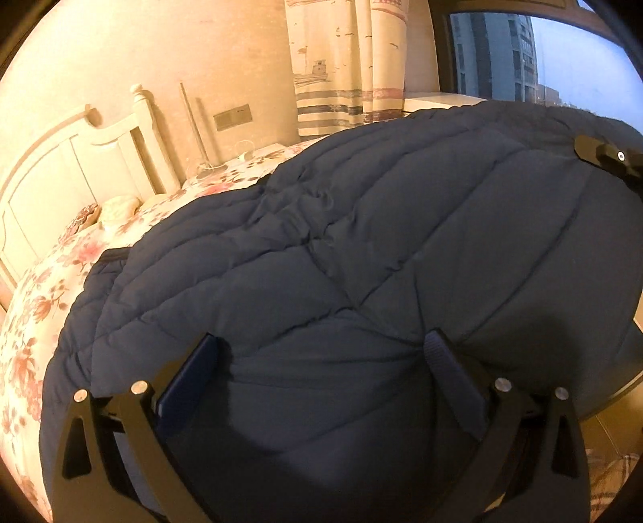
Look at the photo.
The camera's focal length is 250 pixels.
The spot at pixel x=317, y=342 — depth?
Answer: 10.4 cm
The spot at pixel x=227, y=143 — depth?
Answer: 104.2 cm
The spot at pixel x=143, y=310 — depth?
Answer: 11.9 cm
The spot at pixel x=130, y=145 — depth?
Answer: 77.5 cm
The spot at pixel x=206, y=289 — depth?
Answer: 11.8 cm
